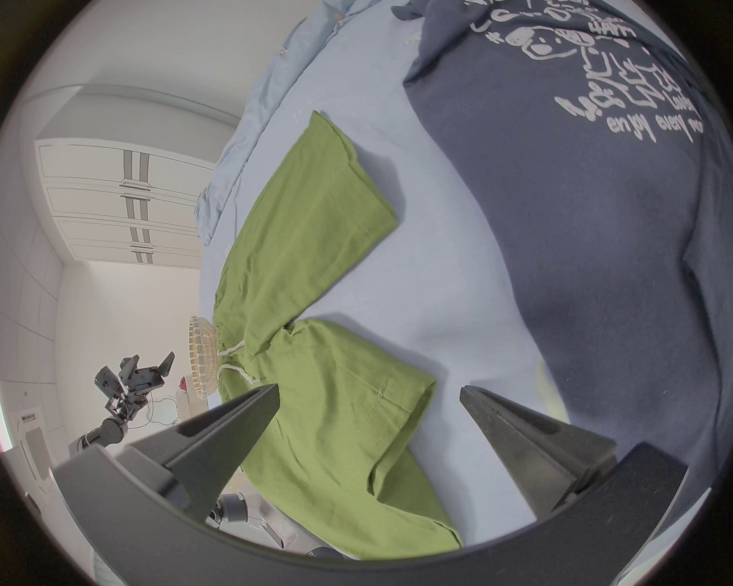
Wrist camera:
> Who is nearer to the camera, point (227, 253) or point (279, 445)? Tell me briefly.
point (279, 445)
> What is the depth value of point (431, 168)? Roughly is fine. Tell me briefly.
It's 112 millimetres away.
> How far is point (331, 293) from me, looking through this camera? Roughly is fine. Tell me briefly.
Close to 164 millimetres.
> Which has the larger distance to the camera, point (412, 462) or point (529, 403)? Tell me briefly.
That's point (412, 462).
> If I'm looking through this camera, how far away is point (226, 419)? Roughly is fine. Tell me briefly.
Point (226, 419) sits about 51 millimetres away.
